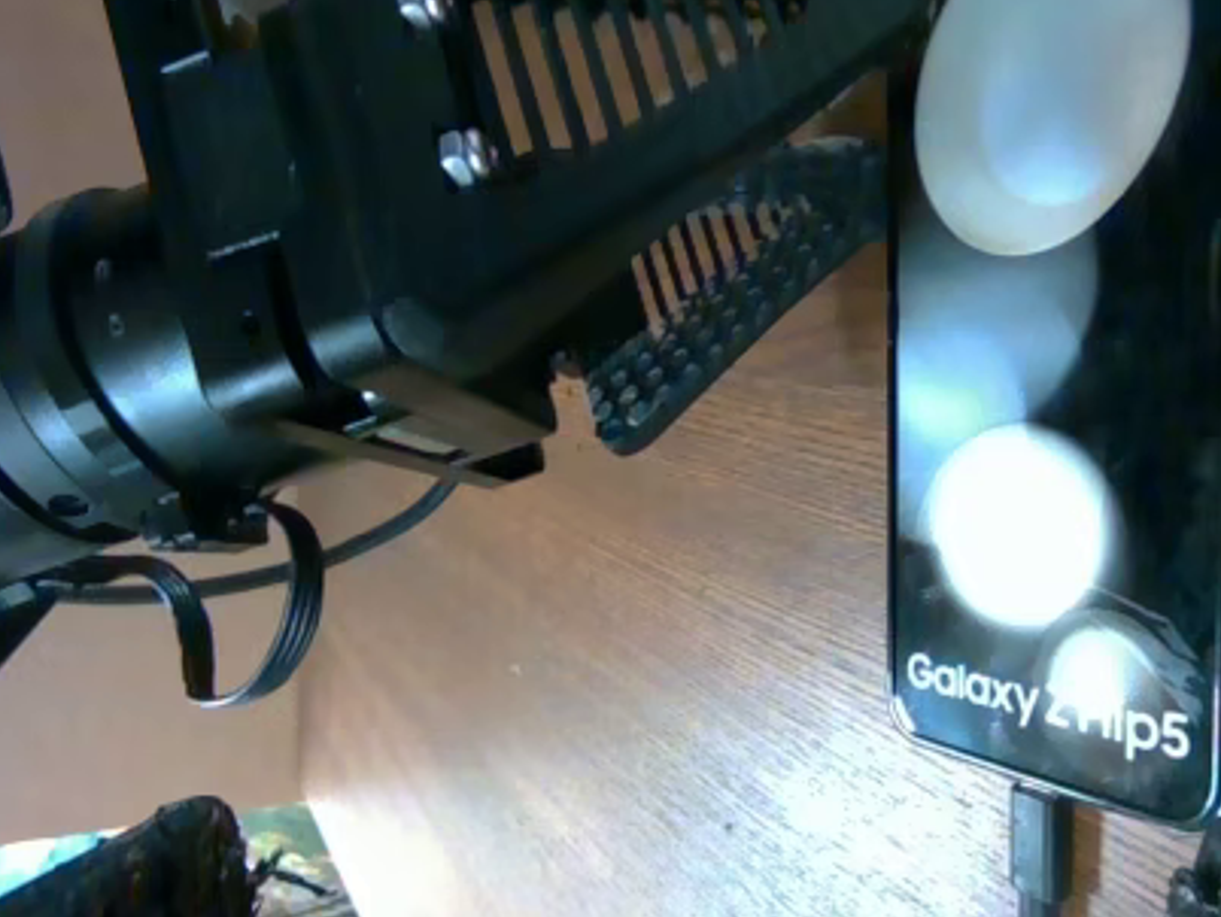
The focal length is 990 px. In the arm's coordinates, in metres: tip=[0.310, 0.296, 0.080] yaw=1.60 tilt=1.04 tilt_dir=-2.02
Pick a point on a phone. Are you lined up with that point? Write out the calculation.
Phone: pixel (1076, 350)
Going straight down, the gripper lands at: (1212, 734)
Gap right in the picture ≈ -0.024 m
Gap up in the picture ≈ 0.057 m
Picture right, in the arm's axes = (cos(yaw), sin(yaw)) = (cos(1.60), sin(1.60)) = (-0.029, 1.000)
Picture up, in the arm's axes = (-sin(yaw), cos(yaw)) = (-1.000, -0.029)
Move = gap right · picture right + gap up · picture up = -0.024 · (-0.029, 1.000) + 0.057 · (-1.000, -0.029) = (-0.056, -0.026) m
Goal = tip + move = (0.310, 0.296) + (-0.056, -0.026) = (0.254, 0.270) m
Distance to move = √((-0.056)² + (-0.026)²) = 0.062 m
Lined up (within 0.02 m)? 0.062 ≥ 0.02, so no
